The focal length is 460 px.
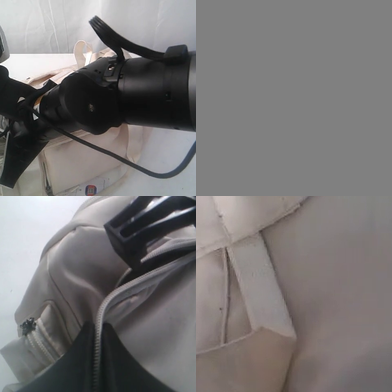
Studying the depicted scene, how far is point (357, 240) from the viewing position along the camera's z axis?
0.22 metres

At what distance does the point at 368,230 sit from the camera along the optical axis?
0.22 metres

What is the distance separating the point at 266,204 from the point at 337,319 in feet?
0.23

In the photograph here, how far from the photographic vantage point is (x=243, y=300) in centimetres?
23.3

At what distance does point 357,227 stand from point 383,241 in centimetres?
1.5

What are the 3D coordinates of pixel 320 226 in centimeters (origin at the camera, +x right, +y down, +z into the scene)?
(1.3, -3.2, 23.0)

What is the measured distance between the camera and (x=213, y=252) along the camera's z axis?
0.24 metres

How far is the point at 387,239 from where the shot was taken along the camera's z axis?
217mm

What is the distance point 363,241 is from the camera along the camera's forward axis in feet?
0.72

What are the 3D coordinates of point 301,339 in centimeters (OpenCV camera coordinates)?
(0.4, 2.1, 22.0)

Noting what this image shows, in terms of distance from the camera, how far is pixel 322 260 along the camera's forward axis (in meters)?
0.23

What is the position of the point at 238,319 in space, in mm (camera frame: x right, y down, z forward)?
(-28, 13, 235)

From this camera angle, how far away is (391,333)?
0.677 feet

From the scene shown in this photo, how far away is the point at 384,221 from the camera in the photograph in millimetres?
219

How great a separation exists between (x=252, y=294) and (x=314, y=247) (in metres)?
0.04

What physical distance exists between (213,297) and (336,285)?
6.6 cm

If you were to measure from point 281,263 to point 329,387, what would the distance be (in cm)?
6.5

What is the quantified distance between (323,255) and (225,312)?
2.26 inches
